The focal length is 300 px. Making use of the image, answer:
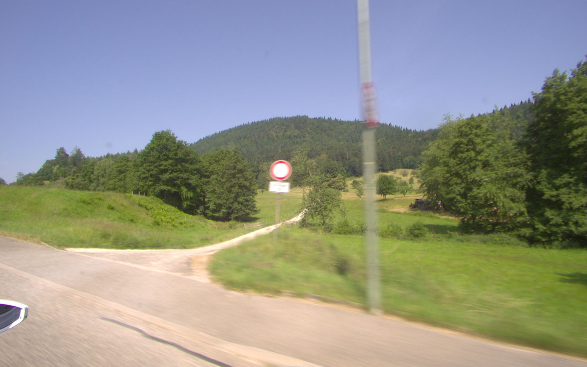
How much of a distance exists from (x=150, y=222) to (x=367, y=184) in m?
31.4

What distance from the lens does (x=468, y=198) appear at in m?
34.4

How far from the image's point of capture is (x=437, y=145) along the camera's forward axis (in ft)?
200

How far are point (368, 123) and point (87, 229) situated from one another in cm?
1081

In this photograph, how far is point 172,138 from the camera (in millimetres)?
71724

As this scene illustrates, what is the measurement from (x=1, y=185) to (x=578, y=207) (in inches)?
1980

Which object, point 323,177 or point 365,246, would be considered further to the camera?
point 323,177

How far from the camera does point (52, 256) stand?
7.29 m

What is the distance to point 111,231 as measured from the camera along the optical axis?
10889mm

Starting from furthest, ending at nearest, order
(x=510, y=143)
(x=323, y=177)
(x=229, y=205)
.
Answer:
(x=229, y=205) → (x=323, y=177) → (x=510, y=143)

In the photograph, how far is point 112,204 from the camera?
30885mm

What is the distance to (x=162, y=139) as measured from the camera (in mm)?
68575

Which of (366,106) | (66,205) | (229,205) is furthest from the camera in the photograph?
(229,205)

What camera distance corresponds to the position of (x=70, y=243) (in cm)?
923

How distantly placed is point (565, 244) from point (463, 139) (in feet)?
48.0

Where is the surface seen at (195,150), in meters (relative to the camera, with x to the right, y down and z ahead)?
(-24.69, -9.21, 75.53)

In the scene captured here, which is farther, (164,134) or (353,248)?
(164,134)

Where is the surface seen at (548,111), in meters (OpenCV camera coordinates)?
(27.11, -7.93, 31.92)

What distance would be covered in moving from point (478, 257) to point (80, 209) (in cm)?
3106

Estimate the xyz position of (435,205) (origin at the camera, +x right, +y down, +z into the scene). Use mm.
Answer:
(29793, 3433, 63259)

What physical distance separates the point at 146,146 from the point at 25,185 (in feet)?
126

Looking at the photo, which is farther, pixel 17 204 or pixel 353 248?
pixel 353 248

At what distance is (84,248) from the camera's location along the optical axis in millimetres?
9156
